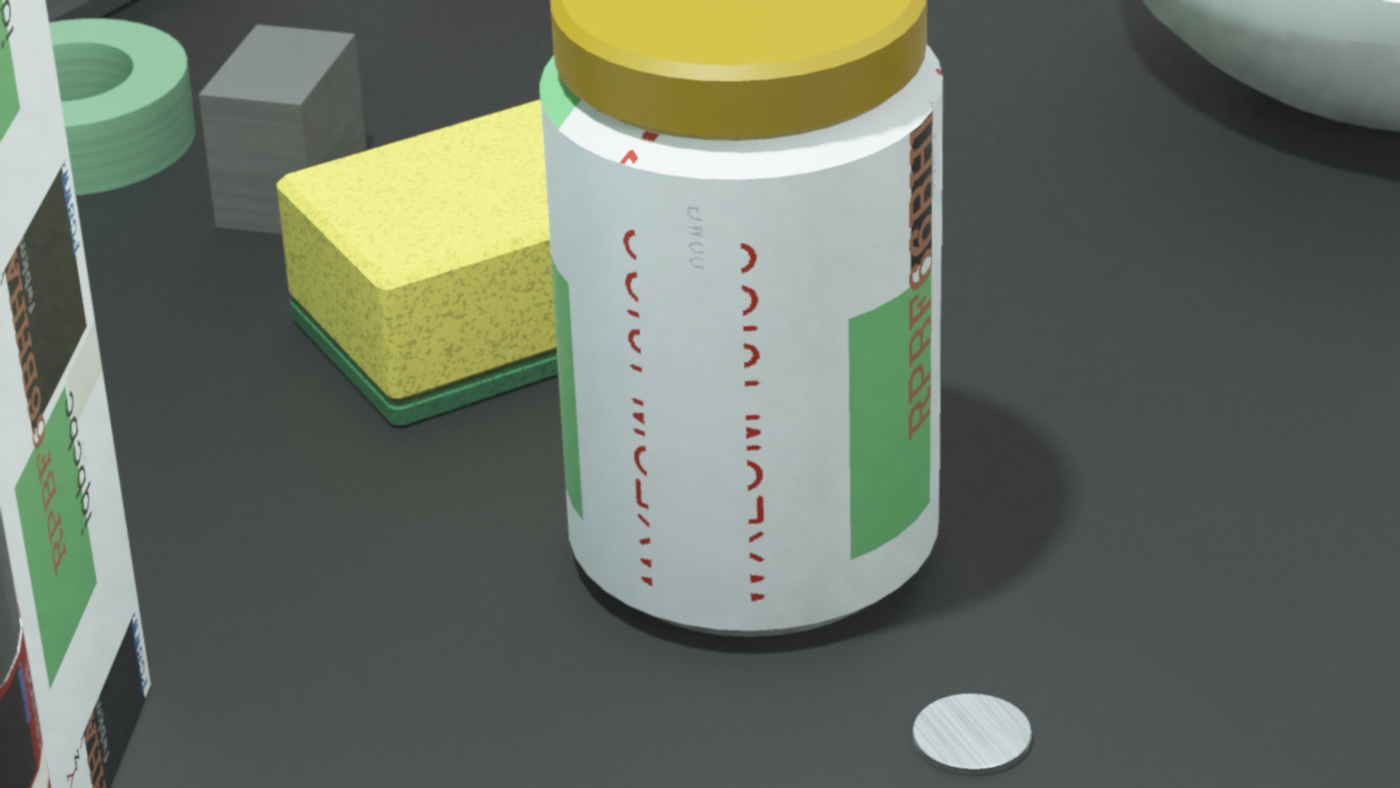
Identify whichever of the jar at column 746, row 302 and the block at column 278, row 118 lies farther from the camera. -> the block
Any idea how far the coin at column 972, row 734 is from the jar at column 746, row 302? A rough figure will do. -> 9cm
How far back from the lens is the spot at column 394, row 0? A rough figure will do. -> 89cm
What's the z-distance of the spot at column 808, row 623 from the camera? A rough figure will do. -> 64cm
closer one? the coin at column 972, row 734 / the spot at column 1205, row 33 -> the coin at column 972, row 734
